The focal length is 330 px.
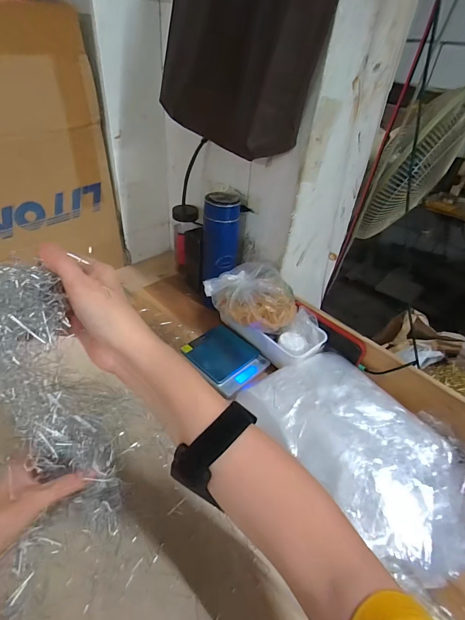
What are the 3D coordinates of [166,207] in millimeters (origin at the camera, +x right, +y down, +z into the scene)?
(-151, -236, 766)

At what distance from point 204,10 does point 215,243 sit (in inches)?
12.51

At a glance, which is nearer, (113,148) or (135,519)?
(135,519)

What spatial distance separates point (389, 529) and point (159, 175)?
71.3 cm

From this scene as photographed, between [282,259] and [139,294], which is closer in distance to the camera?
[282,259]

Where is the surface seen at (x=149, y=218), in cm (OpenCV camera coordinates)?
(-18.8, -20.7, 75.9)

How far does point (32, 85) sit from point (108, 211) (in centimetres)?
23.9

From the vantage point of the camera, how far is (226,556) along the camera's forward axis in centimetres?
36.8

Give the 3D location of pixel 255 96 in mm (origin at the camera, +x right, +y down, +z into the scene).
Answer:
(28, -260, 406)

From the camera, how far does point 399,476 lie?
1.290ft

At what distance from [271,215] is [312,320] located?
19.2 centimetres

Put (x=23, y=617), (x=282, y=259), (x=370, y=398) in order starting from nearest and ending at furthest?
(x=23, y=617) < (x=370, y=398) < (x=282, y=259)

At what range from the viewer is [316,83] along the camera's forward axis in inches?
16.95

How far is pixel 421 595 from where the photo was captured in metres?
0.34

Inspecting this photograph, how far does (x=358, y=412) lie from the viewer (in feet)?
1.48

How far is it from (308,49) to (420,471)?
1.684ft

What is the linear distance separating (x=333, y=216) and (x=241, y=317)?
29.2cm

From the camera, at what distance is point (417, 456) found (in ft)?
1.38

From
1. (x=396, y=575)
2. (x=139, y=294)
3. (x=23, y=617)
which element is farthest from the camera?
(x=139, y=294)

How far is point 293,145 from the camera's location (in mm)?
483

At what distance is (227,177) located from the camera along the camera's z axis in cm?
62.1

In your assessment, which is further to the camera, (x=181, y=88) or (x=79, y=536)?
(x=181, y=88)

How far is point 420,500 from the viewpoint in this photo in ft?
1.23
